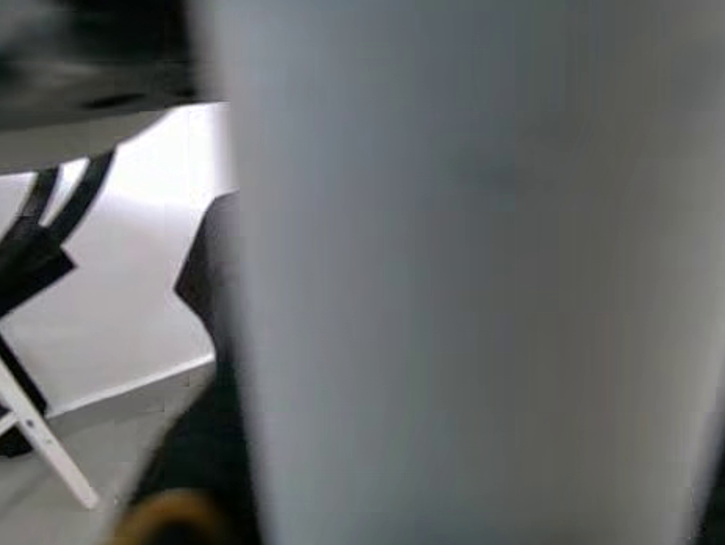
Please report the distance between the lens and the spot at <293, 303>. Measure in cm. Roughly 6.1 cm.
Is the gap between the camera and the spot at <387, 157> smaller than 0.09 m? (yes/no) Yes.
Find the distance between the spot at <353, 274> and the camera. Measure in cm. Roughly 5.6 cm.
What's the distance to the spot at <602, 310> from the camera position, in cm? Roughly 5.2 cm.
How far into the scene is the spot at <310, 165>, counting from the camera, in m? Roughly 0.054 m.
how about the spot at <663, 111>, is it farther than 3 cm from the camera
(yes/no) Yes.
